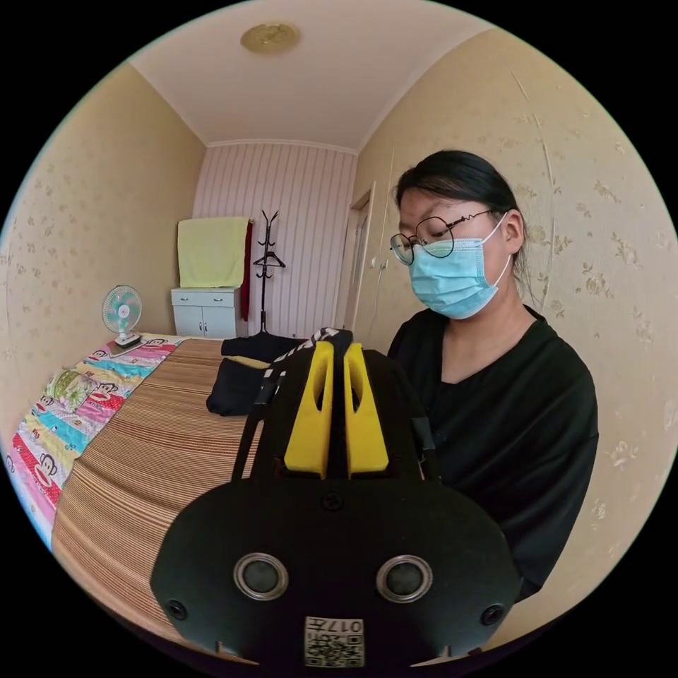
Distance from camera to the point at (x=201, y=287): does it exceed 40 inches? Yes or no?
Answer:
Yes.
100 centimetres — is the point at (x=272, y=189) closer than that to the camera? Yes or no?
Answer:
No.
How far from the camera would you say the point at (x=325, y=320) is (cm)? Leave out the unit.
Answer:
315.2
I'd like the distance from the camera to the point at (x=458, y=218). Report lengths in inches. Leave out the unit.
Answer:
7.5
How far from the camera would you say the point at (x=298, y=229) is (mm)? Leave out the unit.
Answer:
2531
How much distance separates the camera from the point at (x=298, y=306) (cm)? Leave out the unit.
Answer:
294.8
